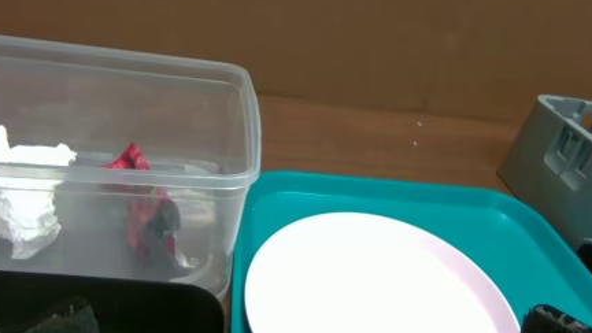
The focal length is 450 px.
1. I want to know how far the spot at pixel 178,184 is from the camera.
9.3 in
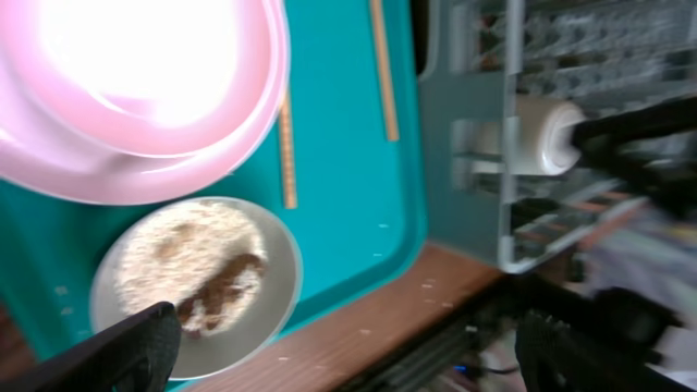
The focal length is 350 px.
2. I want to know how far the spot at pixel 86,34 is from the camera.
7.5 in
